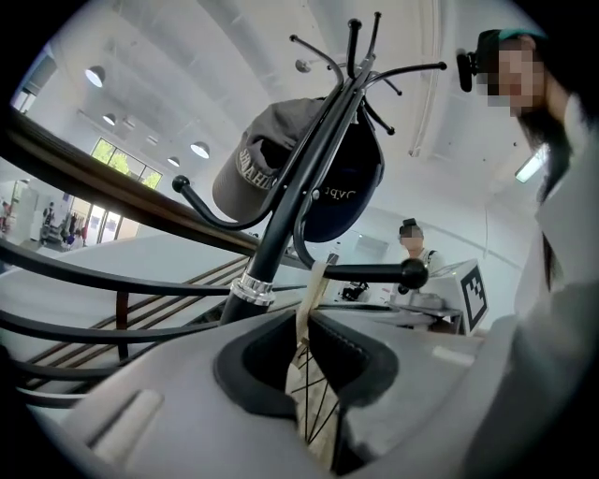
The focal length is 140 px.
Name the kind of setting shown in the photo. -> A large indoor room with a high white ceiling
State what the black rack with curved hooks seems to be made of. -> It seems to be made of metal.
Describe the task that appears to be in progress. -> A pale strap-like item is being hung on or taken off a hook of a rack.
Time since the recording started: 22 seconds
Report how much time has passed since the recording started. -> 22 seconds have passed since the recording started.
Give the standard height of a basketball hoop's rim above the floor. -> 10 feet (about 3.05 metres)
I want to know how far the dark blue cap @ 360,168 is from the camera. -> Looks like 17.0 centimeters.
